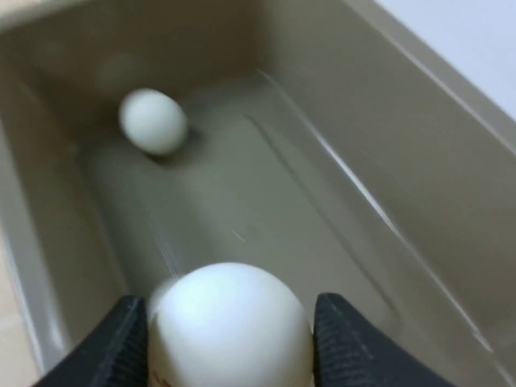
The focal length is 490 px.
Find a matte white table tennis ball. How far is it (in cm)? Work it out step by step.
Pixel: (228, 331)
Edge pixels: (149, 326), (309, 326)
Size in the image = 309 - 149 = 160 px
Physical size ~ 3.6 cm
Depth = focal length * physical size / size in the image = 490 * 3.6 / 160 = 11.0 cm
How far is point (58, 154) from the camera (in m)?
0.325
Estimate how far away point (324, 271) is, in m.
0.285
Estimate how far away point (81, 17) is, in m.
0.319
